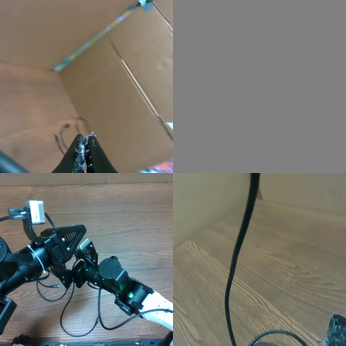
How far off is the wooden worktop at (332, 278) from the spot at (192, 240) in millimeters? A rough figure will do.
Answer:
557
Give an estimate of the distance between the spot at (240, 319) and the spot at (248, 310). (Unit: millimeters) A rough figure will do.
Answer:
29
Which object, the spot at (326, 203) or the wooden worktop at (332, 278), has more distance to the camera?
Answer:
spot at (326, 203)
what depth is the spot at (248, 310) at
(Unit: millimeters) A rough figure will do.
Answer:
431
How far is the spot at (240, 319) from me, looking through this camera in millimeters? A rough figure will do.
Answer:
416
